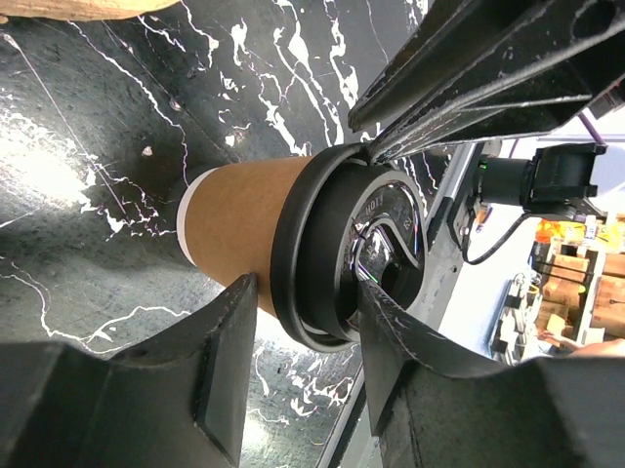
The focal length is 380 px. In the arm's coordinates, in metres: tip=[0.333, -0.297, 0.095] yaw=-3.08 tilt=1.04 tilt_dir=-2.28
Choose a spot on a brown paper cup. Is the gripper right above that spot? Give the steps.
Brown paper cup: pixel (230, 207)
Going straight down, the gripper lands at: (190, 252)
Offset right in the picture ≈ -0.012 m (measured parallel to the ground, though from here the point appears right of the landing spot)
Offset up in the picture ≈ 0.030 m
Picture right, in the arm's axes = (cos(yaw), sin(yaw)) = (cos(-3.08), sin(-3.08)) = (-0.998, -0.062)
Picture up, in the arm's axes = (-sin(yaw), cos(yaw)) = (0.062, -0.998)
Move = offset right * picture right + offset up * picture up = -0.012 * (-0.998, -0.062) + 0.030 * (0.062, -0.998) = (0.014, -0.029) m
Goal = tip + move = (0.333, -0.297) + (0.014, -0.029) = (0.347, -0.326) m
Length of the move = sqrt(0.014^2 + (-0.029)^2) = 0.032 m
Lined up (within 0.02 m)? 0.032 >= 0.02, so no
